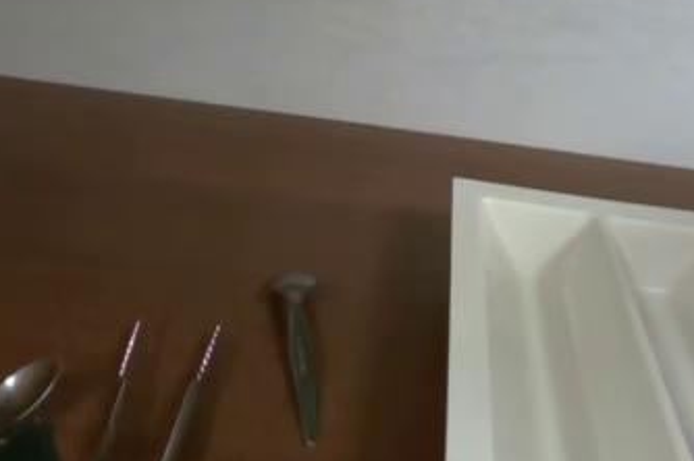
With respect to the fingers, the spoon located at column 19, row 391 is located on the left.
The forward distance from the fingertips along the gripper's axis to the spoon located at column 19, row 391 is 167 mm.
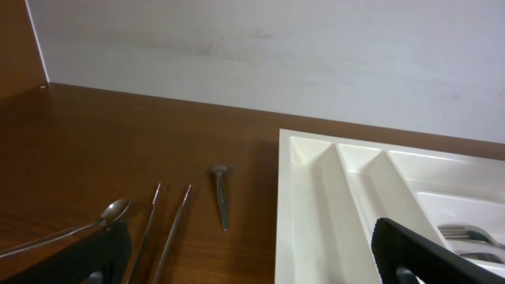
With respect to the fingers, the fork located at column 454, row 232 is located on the right.
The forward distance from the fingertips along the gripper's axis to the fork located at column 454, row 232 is 176 mm.
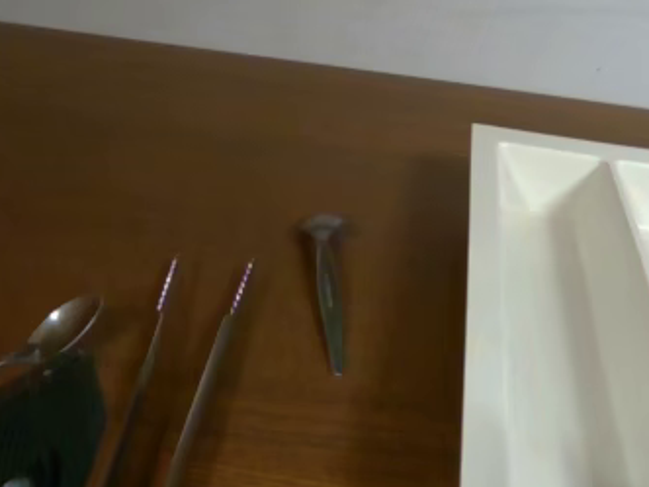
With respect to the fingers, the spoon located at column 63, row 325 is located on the left.
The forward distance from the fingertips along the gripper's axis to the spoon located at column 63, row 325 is 167 mm.
